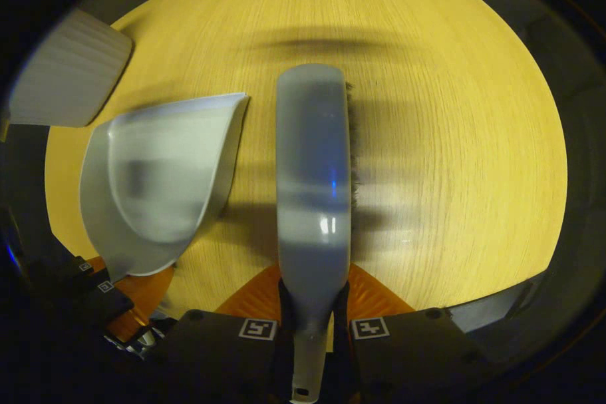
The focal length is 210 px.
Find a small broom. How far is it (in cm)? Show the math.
Position in the image: (311, 169)
Endpoints: (277, 235), (350, 235)
Size in pixels = 350 - 277 = 73 px
Actual size ≈ 3.5 cm
Distance from the camera = focal length × actual size / size in pixels = 210 × 3.5 / 73 = 10.1 cm
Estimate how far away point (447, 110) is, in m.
0.124
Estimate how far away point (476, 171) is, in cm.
12.4
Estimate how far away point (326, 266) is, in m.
0.090
